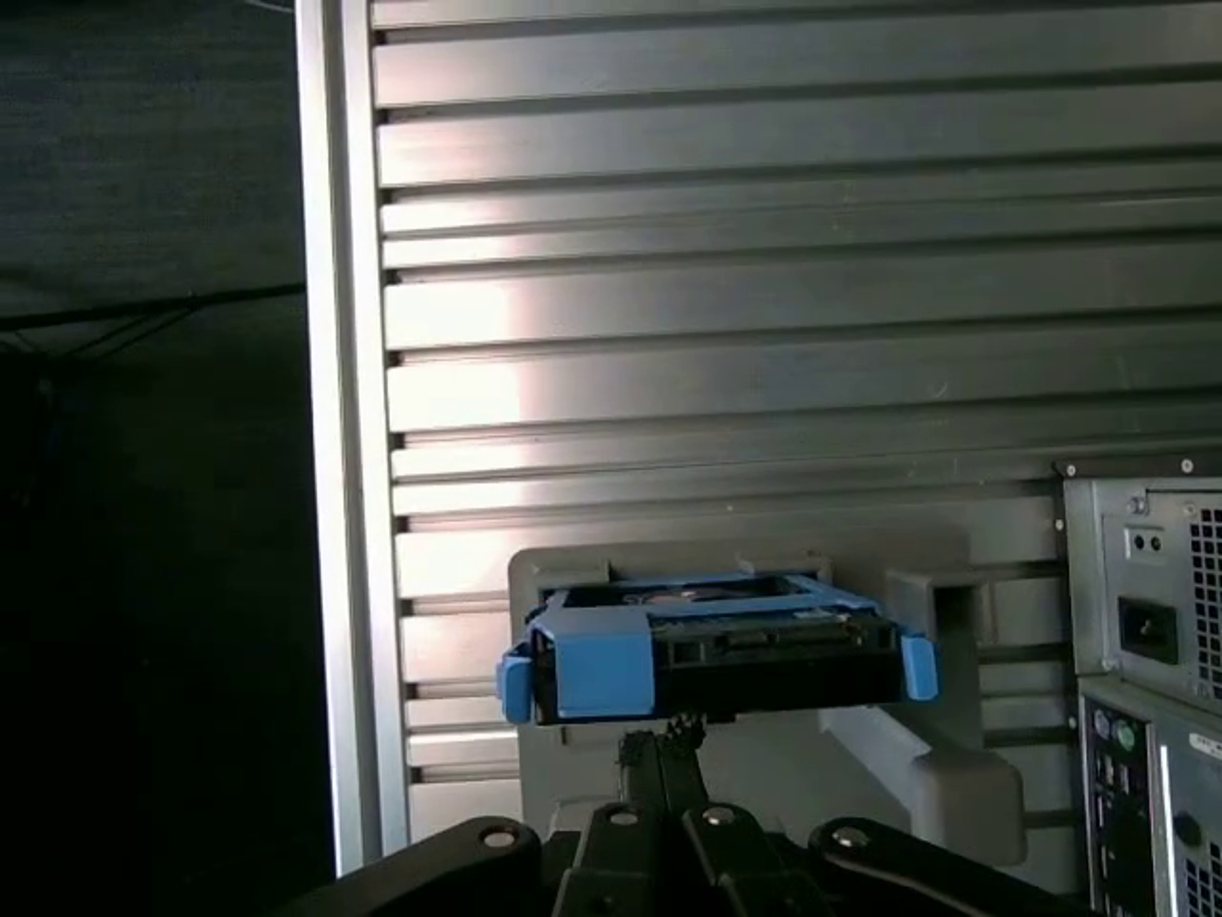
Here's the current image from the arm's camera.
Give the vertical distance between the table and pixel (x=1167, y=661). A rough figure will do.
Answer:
Measured up from the table, pixel (x=1167, y=661) is at 5 centimeters.
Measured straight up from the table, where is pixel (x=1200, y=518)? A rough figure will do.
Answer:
Pixel (x=1200, y=518) is 7 centimeters above the table.
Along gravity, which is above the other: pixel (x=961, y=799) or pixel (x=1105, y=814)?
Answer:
The one that's higher is pixel (x=961, y=799).
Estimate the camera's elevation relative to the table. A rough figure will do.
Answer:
The lens's height over the table is 36 centimeters.
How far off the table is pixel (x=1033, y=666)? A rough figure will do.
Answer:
Relative to the table, the height of pixel (x=1033, y=666) is 0 centimeters.
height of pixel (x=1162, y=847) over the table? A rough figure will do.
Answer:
Measured up from the table, pixel (x=1162, y=847) is at 6 centimeters.
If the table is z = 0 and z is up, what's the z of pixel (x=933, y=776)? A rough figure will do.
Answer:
Measured up from the table, pixel (x=933, y=776) is at 14 centimeters.
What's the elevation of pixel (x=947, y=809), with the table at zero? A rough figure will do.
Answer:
Relative to the table, the height of pixel (x=947, y=809) is 14 centimeters.
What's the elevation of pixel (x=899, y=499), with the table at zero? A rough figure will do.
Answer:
Measured up from the table, pixel (x=899, y=499) is at 0 centimeters.
